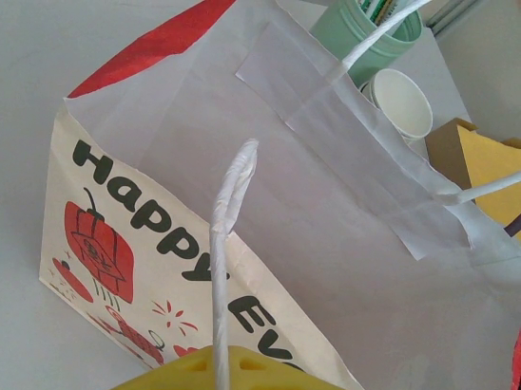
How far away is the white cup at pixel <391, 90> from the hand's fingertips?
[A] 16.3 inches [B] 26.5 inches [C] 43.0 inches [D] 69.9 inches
[A] 16.3 inches
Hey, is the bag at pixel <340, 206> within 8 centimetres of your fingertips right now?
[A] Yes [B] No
[B] No
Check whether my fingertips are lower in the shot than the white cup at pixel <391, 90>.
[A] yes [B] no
[A] yes
